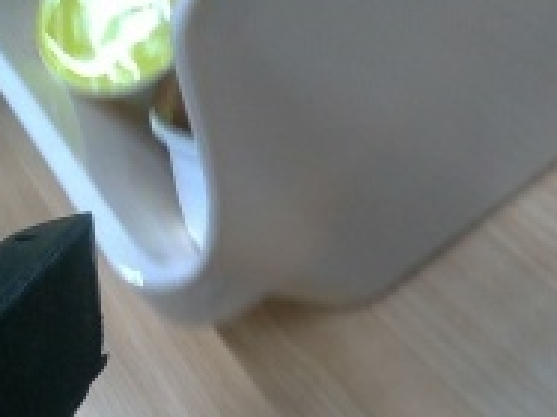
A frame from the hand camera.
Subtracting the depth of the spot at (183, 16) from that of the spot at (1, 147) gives 6 in.
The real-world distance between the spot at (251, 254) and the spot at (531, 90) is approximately 3 in.
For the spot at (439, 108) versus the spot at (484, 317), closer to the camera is the spot at (439, 108).
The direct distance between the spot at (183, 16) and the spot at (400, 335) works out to 4 in.
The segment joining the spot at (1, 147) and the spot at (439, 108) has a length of 7 in.
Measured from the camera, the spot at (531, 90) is 6 in away.
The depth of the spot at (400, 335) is 7 in.
